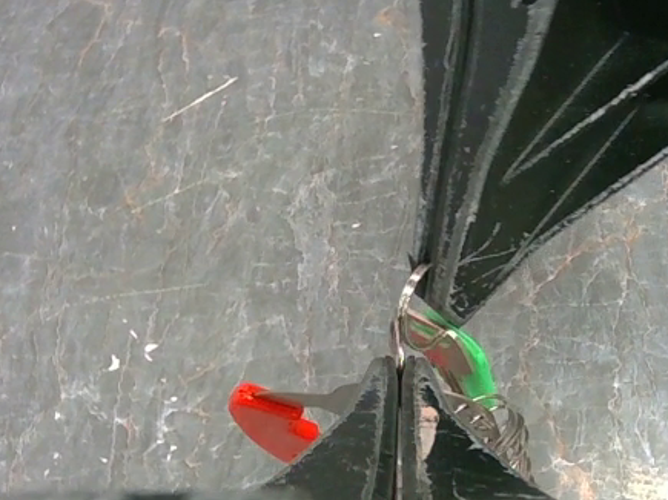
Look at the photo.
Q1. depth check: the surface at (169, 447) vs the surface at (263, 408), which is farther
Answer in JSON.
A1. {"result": "surface at (169, 447)"}

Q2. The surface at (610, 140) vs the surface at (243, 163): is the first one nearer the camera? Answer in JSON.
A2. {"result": true}

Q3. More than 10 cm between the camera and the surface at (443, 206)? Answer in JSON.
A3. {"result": true}

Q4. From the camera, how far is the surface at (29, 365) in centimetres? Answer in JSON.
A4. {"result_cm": 45.9}

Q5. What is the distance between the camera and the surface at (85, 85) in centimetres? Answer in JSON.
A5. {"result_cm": 59.9}

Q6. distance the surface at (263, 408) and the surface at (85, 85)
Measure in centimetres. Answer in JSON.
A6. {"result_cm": 48.7}

